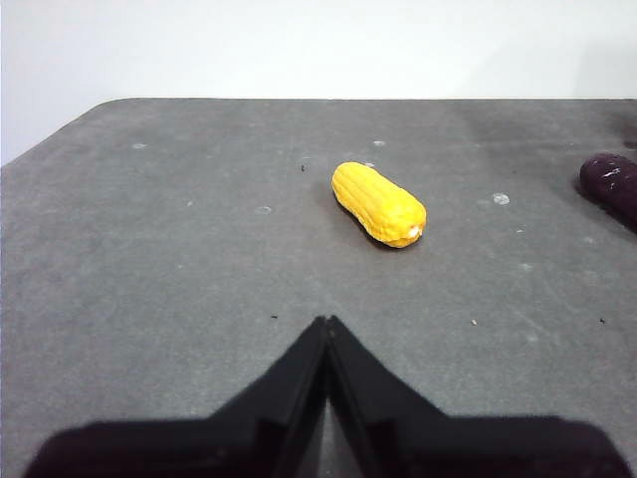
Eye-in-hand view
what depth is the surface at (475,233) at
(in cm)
39.5 centimetres.

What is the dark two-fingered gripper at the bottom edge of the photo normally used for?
Grasping and picking up objects

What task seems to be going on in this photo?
A gripper seems to be getting ready to pick up an object from the dark surface.

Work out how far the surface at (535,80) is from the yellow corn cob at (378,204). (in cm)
50.9 centimetres.

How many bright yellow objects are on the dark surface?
There is one bright yellow object on the surface.

